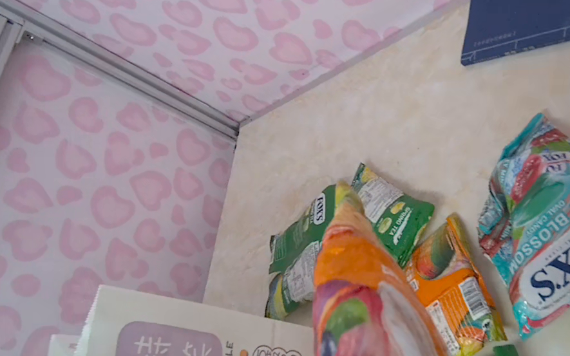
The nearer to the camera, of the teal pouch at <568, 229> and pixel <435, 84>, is the teal pouch at <568, 229>.
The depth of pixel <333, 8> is 25.1 inches.
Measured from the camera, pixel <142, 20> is 30.3 inches away.
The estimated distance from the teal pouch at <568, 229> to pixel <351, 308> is 11.2 inches.
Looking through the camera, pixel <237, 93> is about 35.1 inches away.
